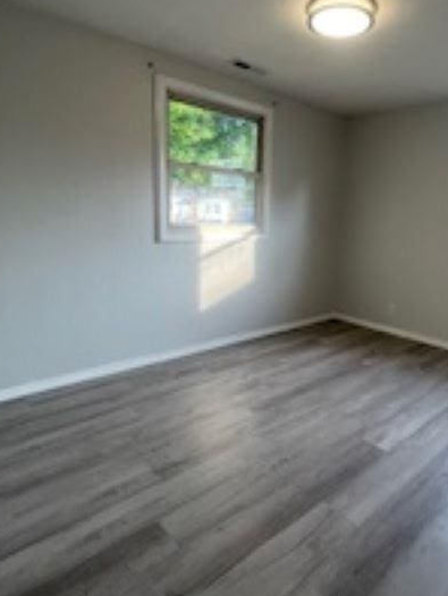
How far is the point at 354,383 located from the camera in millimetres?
3064

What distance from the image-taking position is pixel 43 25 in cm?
267

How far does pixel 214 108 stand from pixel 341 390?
262 centimetres

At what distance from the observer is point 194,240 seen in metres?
3.60

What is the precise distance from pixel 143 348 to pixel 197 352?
1.70 ft

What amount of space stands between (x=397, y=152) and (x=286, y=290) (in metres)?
1.92

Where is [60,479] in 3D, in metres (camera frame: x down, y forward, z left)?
(0.86, 2.10, 0.75)

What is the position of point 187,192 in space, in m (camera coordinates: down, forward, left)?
(-0.92, 3.52, 0.29)

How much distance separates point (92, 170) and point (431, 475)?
112 inches

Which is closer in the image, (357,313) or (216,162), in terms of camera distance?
(216,162)

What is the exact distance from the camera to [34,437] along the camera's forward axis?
97.6 inches

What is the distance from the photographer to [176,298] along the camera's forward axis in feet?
11.8

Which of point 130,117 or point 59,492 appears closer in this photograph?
point 59,492

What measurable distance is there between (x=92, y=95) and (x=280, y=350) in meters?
2.57

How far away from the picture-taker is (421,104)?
3812 millimetres

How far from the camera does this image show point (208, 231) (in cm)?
367

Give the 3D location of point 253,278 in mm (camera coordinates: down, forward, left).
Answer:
(-214, 4132, -327)

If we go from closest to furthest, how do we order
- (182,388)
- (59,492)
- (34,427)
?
(59,492)
(34,427)
(182,388)

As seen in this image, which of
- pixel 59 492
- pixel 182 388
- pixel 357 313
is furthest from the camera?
pixel 357 313

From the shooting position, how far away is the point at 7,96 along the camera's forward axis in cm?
264

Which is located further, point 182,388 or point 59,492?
point 182,388

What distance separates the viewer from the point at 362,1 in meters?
2.04

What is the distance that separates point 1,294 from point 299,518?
2.25 meters
